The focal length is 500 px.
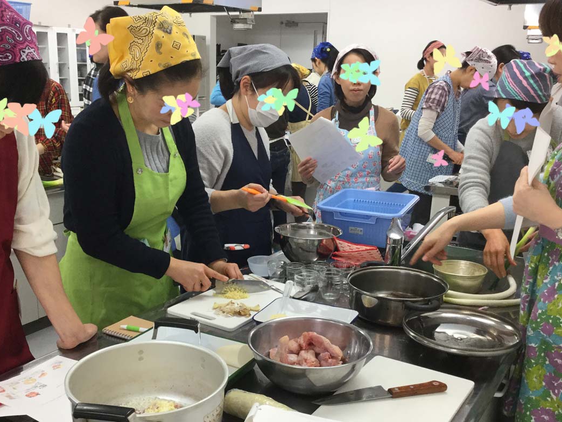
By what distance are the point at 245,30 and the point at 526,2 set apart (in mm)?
7392

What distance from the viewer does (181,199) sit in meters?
1.87

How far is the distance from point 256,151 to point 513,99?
1.12 m

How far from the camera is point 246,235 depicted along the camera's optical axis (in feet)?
7.23

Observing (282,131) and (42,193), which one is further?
(282,131)

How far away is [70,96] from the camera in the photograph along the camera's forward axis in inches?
231

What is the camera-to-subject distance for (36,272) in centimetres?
130

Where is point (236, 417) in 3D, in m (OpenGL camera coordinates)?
(-0.09, -0.42, -1.01)

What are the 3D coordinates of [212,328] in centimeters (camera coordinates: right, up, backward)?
(-19, -33, -139)

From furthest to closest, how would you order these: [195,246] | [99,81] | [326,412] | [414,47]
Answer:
1. [414,47]
2. [195,246]
3. [99,81]
4. [326,412]

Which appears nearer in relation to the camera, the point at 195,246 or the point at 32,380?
the point at 32,380

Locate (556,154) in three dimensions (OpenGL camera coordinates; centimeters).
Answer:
(78, 16, -141)

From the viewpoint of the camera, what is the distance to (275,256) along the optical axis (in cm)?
206

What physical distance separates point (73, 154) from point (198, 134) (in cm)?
68

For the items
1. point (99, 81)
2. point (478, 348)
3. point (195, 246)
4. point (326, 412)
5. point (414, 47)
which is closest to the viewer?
point (326, 412)

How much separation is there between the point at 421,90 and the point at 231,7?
2691mm

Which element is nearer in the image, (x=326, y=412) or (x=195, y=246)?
(x=326, y=412)

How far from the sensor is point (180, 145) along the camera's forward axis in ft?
5.83

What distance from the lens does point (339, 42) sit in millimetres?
7447

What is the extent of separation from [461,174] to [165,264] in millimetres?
1343

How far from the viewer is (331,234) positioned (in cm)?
207

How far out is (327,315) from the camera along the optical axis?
147 centimetres

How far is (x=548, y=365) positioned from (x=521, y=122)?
3.81ft
